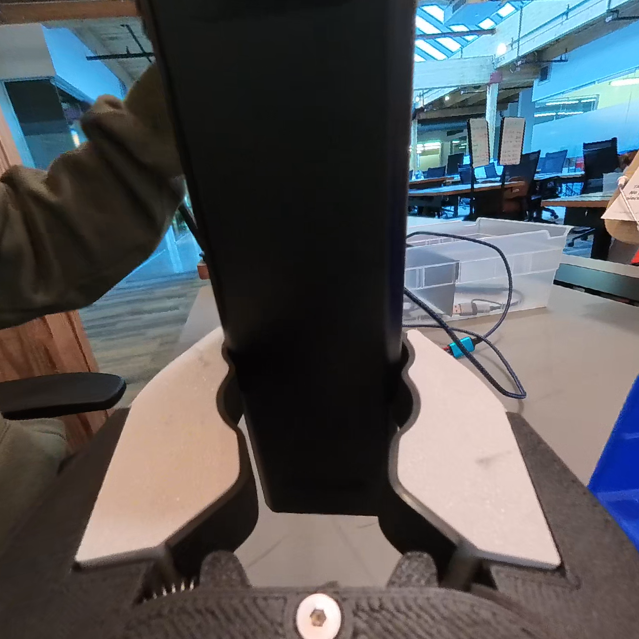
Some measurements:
which of pixel (x=351, y=161) and pixel (x=633, y=510) does the camera see from farther away
The farther one is pixel (x=633, y=510).
Need depth of pixel (x=558, y=354) from the camera. (in cm) A rough figure will do.
The camera is 38 centimetres from pixel (x=558, y=354).
What depth would a depth sensor at the camera report for pixel (x=242, y=228) in cm? A rough figure will do.
Maybe 9 centimetres.
